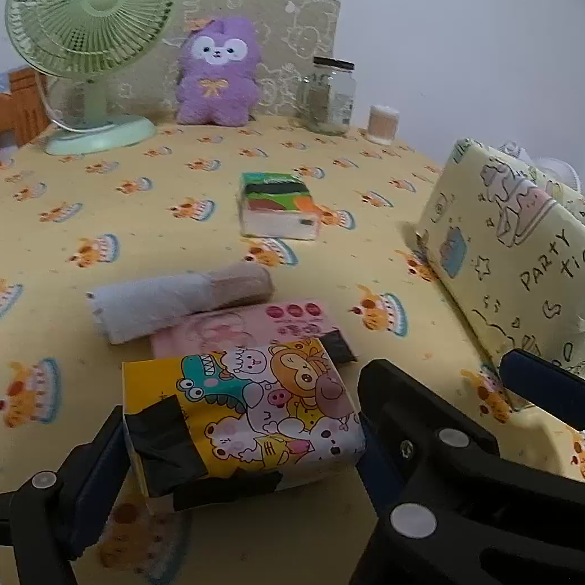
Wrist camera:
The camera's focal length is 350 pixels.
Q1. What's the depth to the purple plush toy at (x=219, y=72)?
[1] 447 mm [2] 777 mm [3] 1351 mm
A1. 1

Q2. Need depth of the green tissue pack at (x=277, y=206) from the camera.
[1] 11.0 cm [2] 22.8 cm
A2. 2

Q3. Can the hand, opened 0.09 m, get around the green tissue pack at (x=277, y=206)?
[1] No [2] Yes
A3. 2

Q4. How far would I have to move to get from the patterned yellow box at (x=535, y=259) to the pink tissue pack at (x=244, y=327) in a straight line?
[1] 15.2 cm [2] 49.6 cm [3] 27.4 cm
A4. 1

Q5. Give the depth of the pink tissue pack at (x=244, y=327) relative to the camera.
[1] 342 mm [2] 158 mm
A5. 2

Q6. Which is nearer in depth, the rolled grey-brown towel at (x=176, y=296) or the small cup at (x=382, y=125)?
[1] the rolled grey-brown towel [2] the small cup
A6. 1

